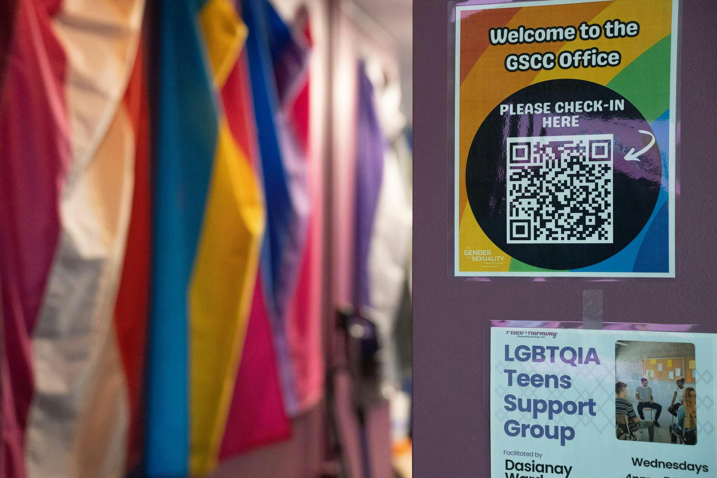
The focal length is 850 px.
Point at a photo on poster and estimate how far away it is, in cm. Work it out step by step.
Location: (655, 392)
Edge pixels: (646, 341), (664, 442)
Apparent size = sqrt((664 - 646)^2 + (442 - 341)^2) = 103 px
Actual size: about 10.0 cm
Distance = focal length * actual size / apparent size = 850 * 10.0 / 103 = 82.5 cm
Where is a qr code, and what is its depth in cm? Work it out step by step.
Location: (559, 189)
Edge pixels: (536, 242), (583, 136)
Apparent size = sqrt((583 - 536)^2 + (242 - 136)^2) = 116 px
Actual size: about 11.7 cm
Distance = focal length * actual size / apparent size = 850 * 11.7 / 116 = 85.7 cm
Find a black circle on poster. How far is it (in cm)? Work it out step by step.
Location: (563, 177)
Edge pixels: (474, 214), (650, 136)
Apparent size = sqrt((650 - 474)^2 + (214 - 136)^2) = 193 px
Actual size: about 19.4 cm
Distance = focal length * actual size / apparent size = 850 * 19.4 / 193 = 85.4 cm
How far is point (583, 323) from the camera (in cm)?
85.1
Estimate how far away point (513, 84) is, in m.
0.874
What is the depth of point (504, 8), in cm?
88.0
